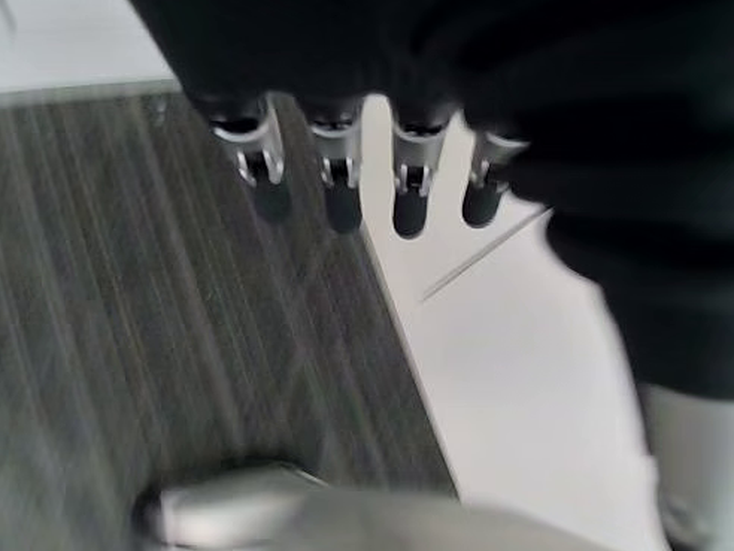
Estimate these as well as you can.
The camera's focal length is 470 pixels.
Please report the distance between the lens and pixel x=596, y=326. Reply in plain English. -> The depth of pixel x=596, y=326 is 0.367 meters.
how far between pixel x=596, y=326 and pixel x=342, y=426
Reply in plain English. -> Going straight from pixel x=596, y=326 to pixel x=342, y=426 covers 0.368 meters.
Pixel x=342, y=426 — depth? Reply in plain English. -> The distance between the lens and pixel x=342, y=426 is 0.614 meters.
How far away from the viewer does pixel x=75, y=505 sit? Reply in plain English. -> Pixel x=75, y=505 sits 0.511 meters from the camera.
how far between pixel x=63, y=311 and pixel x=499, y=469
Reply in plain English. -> The estimated distance from pixel x=499, y=469 to pixel x=63, y=311 is 0.563 meters.
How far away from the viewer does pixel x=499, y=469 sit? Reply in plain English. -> The distance from the camera to pixel x=499, y=469 is 0.567 meters.
